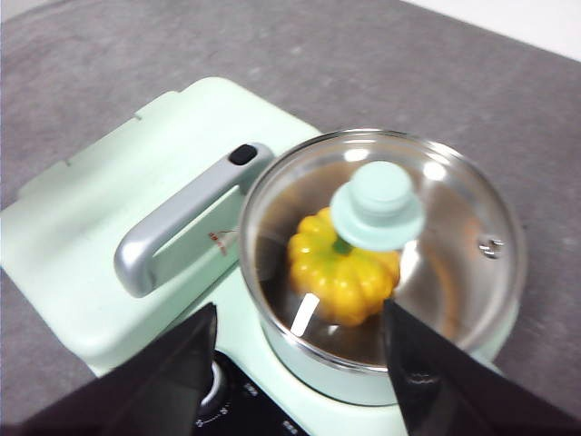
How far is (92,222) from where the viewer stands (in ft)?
1.037

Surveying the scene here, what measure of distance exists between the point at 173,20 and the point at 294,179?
50.4 centimetres

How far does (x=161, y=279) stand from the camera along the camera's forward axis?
11.15 inches

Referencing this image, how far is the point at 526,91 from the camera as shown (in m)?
0.511

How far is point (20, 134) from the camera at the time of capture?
0.509 meters

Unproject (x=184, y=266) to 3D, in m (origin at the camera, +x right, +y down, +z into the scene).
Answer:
(-0.080, 0.036, 0.291)

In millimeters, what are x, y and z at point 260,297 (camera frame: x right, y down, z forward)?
(-20, 44, 222)

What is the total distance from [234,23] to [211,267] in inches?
18.67

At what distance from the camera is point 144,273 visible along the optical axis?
0.884 feet

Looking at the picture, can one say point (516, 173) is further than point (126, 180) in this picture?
Yes

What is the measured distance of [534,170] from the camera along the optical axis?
1.439ft

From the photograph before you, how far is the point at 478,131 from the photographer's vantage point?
1.562ft

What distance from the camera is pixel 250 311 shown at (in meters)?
0.305

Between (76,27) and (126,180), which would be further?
(76,27)

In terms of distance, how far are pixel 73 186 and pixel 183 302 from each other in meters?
0.141

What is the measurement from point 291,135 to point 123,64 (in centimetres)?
36.2

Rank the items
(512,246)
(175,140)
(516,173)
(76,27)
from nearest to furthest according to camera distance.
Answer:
(512,246), (175,140), (516,173), (76,27)
